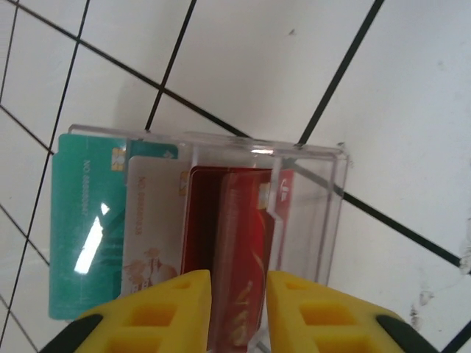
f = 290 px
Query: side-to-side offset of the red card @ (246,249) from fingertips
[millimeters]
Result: 4 mm to the right.
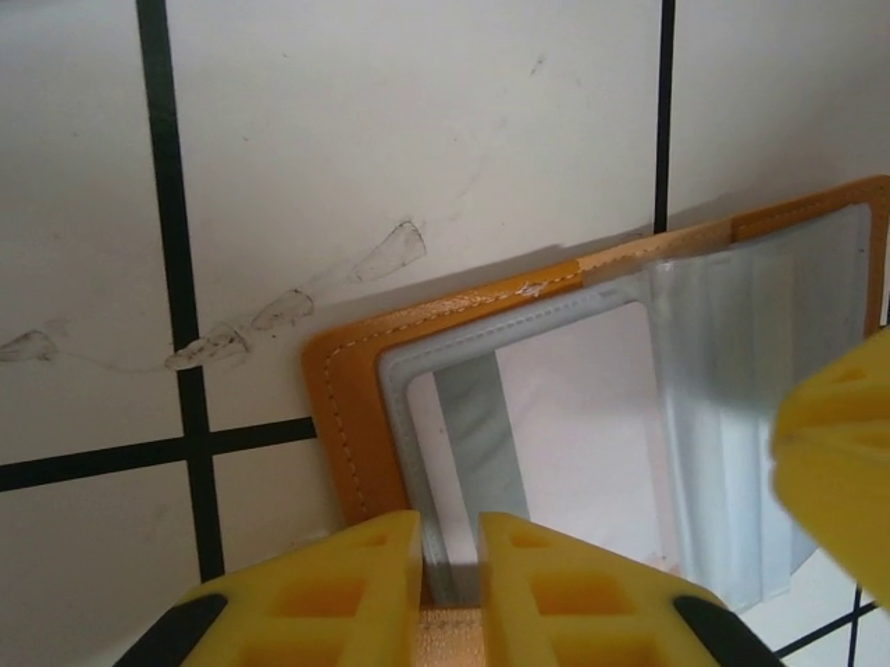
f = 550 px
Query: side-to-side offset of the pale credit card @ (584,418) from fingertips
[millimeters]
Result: 27 mm to the right.
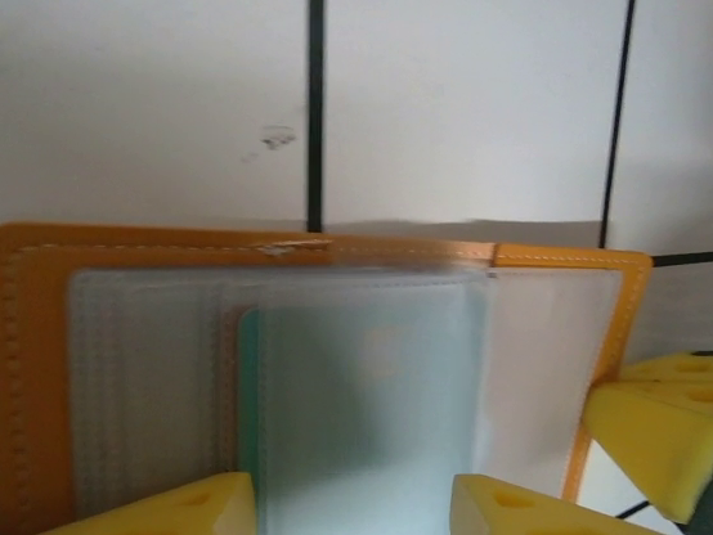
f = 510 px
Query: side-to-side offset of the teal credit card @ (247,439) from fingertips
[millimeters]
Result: 19 mm to the left.
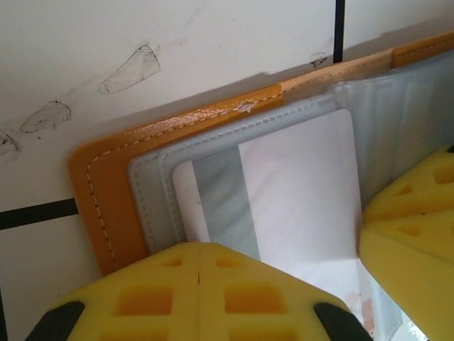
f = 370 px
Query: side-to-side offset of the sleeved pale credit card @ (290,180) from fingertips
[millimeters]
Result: 25 mm to the right.
